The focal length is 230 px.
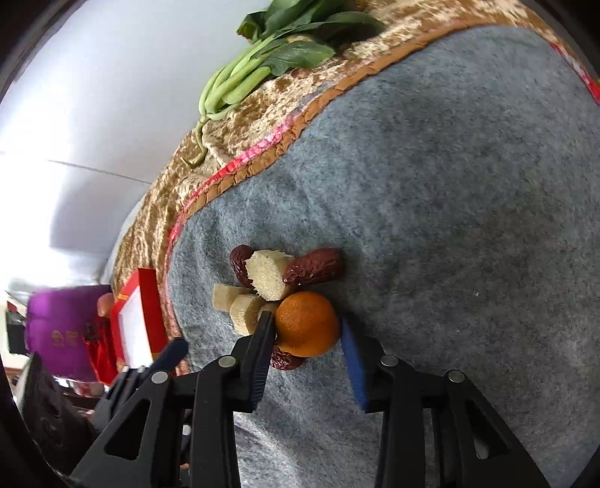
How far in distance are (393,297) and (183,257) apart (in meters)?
0.18

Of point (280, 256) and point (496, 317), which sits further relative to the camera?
point (280, 256)

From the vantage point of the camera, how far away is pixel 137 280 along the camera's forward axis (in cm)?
27.8

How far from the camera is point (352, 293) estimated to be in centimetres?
11.6

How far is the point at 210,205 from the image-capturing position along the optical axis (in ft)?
0.56

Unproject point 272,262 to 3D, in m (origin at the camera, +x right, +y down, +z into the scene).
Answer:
(-0.018, 0.002, 0.123)

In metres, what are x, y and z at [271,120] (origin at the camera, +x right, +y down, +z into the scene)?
(-0.028, -0.111, 0.162)

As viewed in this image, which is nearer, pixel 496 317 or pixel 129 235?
pixel 496 317

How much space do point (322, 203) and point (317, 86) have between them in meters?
0.10

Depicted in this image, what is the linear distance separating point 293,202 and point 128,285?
326mm

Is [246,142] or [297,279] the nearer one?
[297,279]

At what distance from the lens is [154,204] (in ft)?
0.85

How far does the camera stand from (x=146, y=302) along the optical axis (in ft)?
0.79

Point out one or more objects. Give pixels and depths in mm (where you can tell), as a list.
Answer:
- grey felt mat [450, 188]: 83 mm
- purple bag [56, 327]

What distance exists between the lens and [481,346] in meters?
0.07

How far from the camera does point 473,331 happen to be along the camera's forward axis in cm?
7.8

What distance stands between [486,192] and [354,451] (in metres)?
0.15

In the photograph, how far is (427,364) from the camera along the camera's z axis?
87 millimetres
